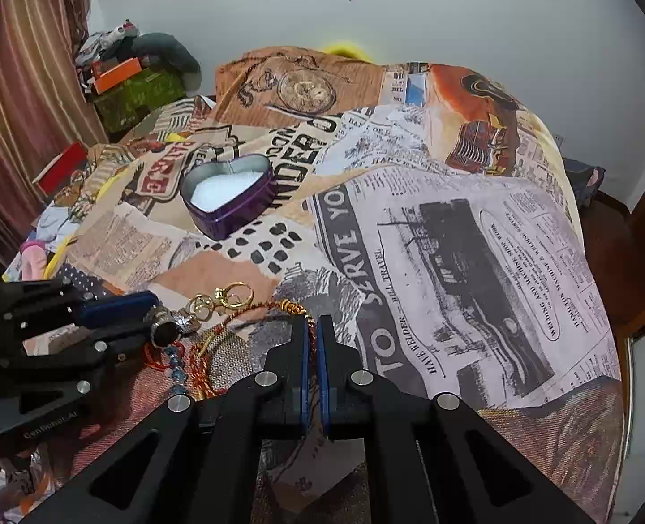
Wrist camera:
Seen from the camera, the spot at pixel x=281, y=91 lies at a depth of 50 centimeters.
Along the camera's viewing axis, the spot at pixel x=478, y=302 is 17 centimeters out.
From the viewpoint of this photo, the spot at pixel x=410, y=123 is 37 centimeters away.
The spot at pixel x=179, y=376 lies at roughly 12 centimeters from the camera.
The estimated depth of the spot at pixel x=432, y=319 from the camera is 16 centimeters.
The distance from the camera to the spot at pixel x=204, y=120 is 49 centimeters.
